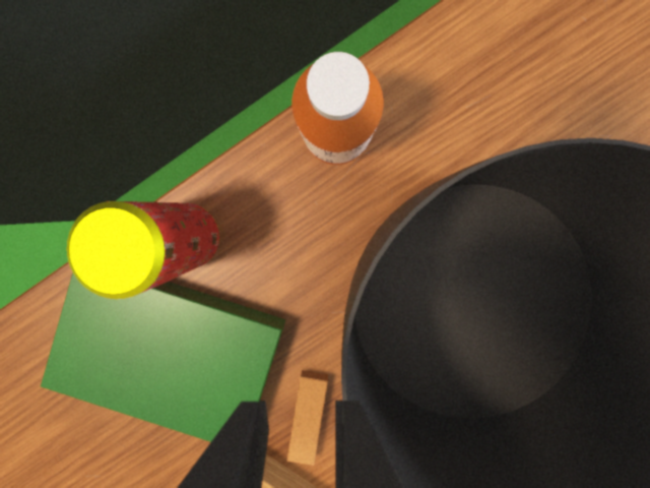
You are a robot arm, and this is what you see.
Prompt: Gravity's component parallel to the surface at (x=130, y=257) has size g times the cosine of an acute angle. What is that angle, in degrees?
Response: 90 degrees

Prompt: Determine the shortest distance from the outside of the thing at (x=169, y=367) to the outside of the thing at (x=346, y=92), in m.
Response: 0.129 m

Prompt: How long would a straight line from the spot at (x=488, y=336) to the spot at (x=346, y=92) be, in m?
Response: 0.240 m

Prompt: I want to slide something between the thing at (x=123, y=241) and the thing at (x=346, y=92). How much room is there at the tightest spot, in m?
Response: 0.092 m

